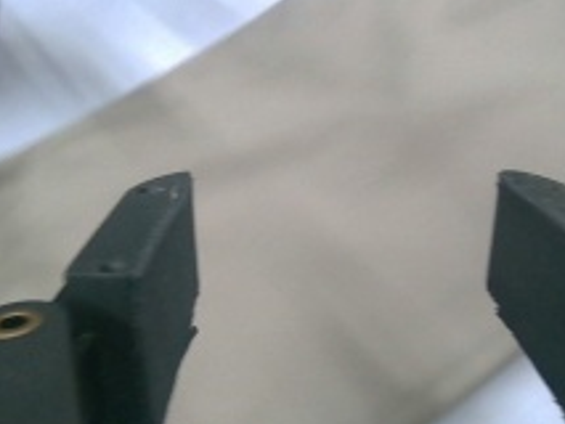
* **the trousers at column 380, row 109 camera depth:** 21.1 cm
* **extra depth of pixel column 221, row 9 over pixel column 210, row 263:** 8.0 cm
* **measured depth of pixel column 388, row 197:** 18.8 cm
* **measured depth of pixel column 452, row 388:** 15.0 cm
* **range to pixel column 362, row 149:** 20.1 cm
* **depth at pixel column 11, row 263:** 19.4 cm
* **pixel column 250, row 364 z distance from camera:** 16.2 cm
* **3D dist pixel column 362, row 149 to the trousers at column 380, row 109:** 2.0 cm
